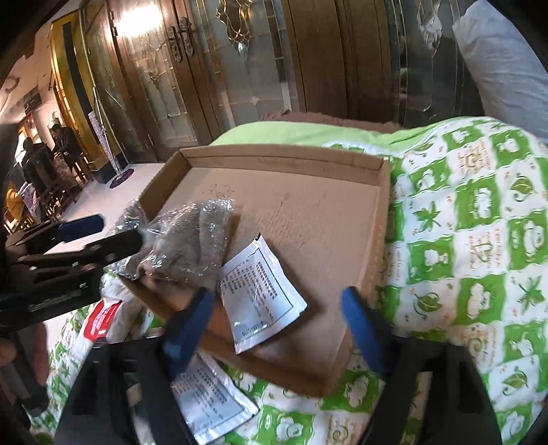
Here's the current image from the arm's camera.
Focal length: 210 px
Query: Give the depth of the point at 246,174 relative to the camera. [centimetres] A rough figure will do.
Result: 26
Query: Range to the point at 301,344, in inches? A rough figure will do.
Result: 6
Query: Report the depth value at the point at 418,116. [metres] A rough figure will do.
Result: 0.61
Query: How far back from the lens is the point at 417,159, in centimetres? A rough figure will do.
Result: 16
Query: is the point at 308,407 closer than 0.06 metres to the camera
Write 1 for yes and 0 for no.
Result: 0
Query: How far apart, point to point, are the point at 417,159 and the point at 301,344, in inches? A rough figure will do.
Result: 8
